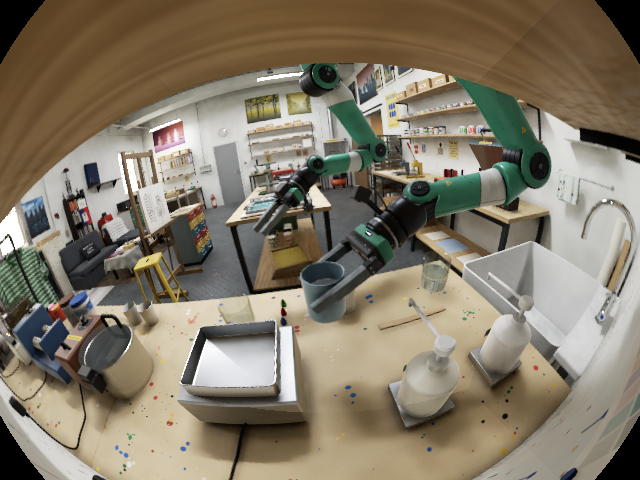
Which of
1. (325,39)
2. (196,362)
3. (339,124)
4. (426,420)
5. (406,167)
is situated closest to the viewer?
(325,39)

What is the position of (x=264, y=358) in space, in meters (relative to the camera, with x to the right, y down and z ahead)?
(-0.099, 0.211, 0.343)

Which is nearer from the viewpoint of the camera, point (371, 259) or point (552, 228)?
point (371, 259)

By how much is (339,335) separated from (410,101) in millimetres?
3533

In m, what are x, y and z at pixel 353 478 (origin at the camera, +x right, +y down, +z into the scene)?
(0.052, 0.371, 0.193)

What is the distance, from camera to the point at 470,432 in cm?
21.2

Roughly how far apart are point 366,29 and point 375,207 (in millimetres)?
276

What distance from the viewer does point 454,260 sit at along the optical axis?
6.100ft

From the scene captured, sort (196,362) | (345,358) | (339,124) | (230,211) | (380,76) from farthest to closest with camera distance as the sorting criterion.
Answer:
(339,124) → (230,211) → (380,76) → (345,358) → (196,362)

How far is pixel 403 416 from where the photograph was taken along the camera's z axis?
27.3cm

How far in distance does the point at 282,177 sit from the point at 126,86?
4357 mm

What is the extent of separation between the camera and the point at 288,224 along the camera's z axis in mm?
2972

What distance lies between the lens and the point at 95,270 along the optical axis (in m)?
2.497

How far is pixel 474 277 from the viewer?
63.2cm

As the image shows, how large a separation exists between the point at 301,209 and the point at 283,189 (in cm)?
107.4

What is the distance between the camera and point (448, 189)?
1.020 feet

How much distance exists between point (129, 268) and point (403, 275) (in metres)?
3.754

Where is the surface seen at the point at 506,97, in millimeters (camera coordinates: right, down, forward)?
(294, -225, 204)

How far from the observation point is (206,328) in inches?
15.14

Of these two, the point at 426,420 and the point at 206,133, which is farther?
the point at 206,133

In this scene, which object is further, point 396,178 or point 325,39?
point 396,178

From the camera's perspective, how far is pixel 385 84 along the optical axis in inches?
131.67

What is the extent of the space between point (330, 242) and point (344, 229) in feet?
5.875
